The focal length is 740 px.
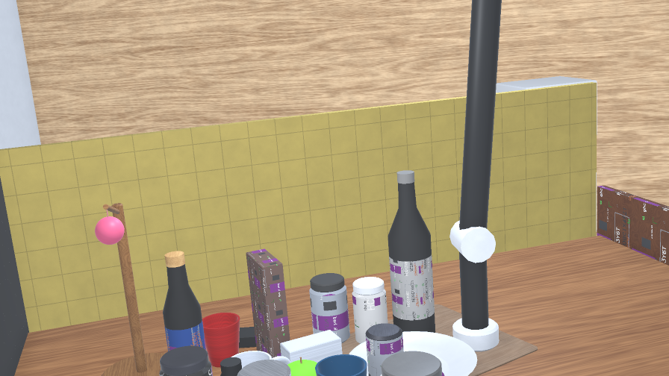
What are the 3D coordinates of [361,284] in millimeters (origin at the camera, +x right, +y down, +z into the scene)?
(48, 170, 1305)

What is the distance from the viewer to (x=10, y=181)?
4.867 ft

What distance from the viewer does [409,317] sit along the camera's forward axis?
131.8cm

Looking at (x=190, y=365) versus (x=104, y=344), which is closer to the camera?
(x=190, y=365)

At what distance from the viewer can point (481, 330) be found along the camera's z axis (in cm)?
126.6

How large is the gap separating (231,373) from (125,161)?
644 millimetres

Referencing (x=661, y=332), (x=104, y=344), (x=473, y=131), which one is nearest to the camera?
(x=473, y=131)

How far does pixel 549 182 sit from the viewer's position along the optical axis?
1810mm

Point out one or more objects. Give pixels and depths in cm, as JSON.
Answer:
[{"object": "bottle", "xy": [411, 262], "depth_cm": 129.3}, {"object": "jar", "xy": [368, 305], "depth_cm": 129.4}, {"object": "ball", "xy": [109, 230], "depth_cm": 104.0}]

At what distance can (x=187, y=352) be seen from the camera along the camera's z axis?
1.035 metres

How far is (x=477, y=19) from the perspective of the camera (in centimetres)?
116.2

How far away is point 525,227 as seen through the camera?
71.58 inches

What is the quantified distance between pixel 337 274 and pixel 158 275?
0.460 m

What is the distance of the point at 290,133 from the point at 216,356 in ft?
1.763

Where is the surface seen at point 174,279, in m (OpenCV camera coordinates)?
(-0.251, 0.143, 1.164)

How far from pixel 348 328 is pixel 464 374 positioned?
0.859ft

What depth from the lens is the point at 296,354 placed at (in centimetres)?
121.8

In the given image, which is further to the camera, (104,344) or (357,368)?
(104,344)
